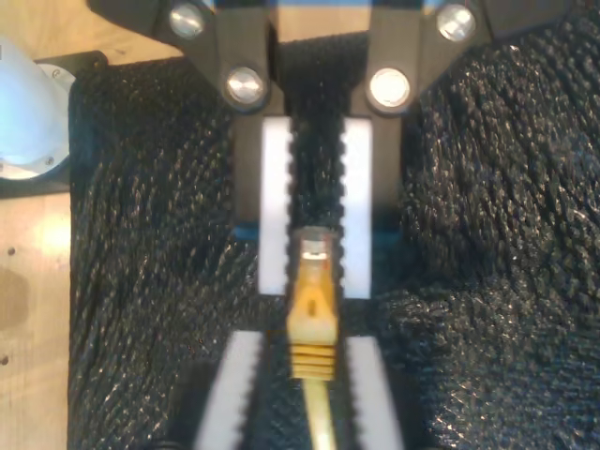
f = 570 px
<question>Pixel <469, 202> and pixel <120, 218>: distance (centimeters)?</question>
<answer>Roughly 26.7 centimetres in a straight line.</answer>
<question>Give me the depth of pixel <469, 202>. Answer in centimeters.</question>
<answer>I'd estimate 40.9 centimetres.</answer>
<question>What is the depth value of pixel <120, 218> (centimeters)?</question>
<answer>About 45.3 centimetres from the camera.</answer>
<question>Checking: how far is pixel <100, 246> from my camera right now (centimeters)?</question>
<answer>Estimated at 45.2 centimetres.</answer>
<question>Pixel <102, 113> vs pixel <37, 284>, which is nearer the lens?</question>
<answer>Pixel <102, 113>, it seems.</answer>
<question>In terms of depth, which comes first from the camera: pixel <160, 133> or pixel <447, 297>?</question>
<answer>Pixel <447, 297> is closest.</answer>
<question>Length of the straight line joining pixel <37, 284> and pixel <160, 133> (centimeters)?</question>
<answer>I'd say 22.1 centimetres.</answer>
